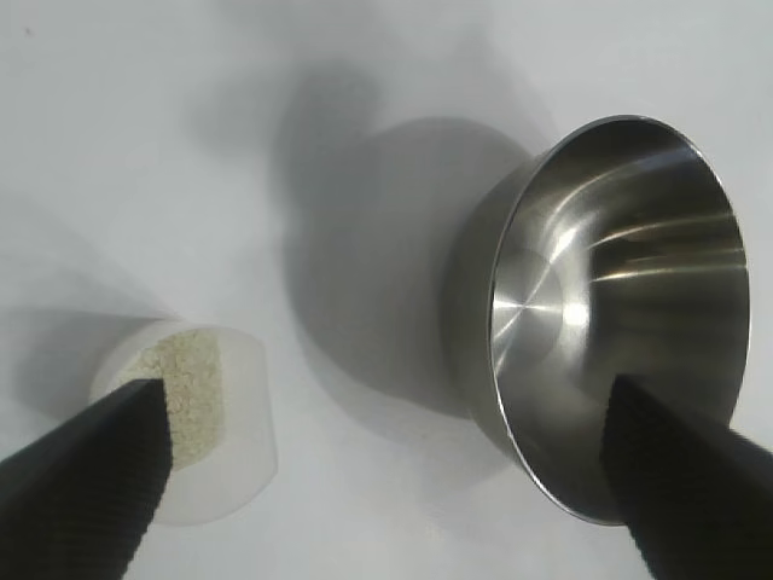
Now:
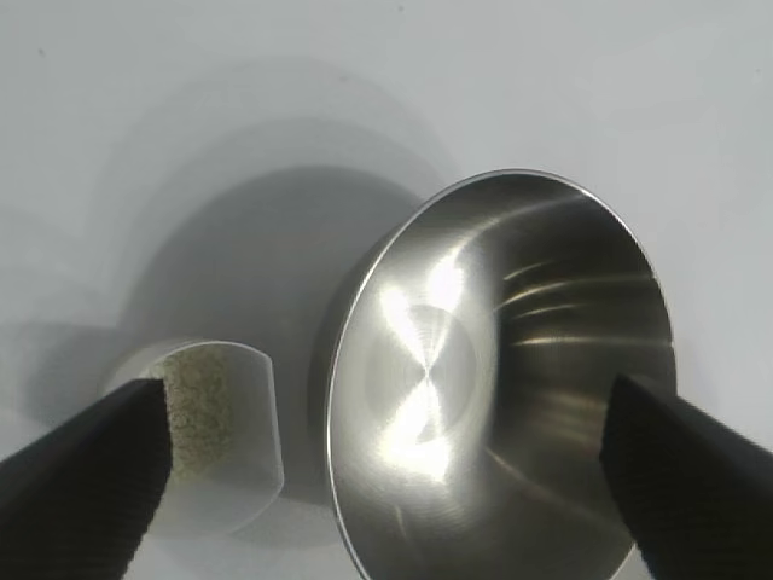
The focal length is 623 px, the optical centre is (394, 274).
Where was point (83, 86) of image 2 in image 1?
[72, 68]
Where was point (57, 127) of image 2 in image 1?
[46, 109]
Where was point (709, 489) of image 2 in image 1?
on the gripper
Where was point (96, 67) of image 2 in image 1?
[84, 48]
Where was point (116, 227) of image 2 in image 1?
[107, 211]
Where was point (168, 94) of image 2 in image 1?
[159, 76]
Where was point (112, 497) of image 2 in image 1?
on the gripper
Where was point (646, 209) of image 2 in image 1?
hidden
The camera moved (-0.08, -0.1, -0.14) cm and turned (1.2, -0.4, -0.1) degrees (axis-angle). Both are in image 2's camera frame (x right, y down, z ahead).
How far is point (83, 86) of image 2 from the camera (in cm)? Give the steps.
In image 1: (72, 68)
Lens distortion: small
Without the rotation = (72, 68) rotated by (-1.2, 0.4, 0.1) degrees = (80, 83)
Shift in x = 80 - 83 = -3 px, too small to triangulate
Depth ≈ 28.9 cm
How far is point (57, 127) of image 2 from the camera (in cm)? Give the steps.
In image 1: (46, 109)
Lens distortion: small
Without the rotation = (46, 109) rotated by (-1.2, 0.4, 0.1) degrees = (54, 123)
Shift in y = 123 - 127 = -4 px, too small to triangulate
Depth ≈ 28.2 cm
